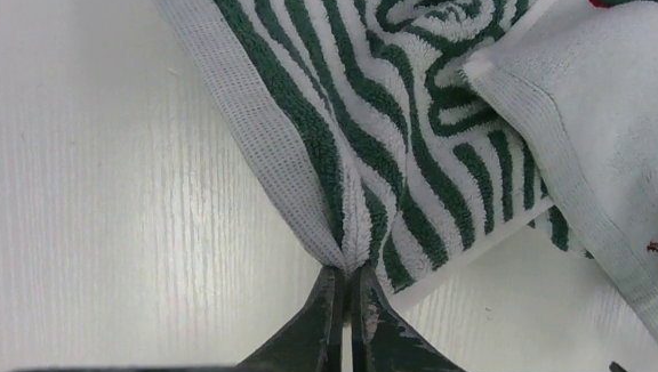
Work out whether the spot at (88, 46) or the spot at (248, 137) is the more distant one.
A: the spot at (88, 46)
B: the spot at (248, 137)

A

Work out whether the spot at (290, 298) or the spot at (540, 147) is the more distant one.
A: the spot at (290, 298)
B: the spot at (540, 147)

A

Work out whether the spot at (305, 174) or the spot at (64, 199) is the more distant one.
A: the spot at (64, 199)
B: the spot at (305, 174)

A

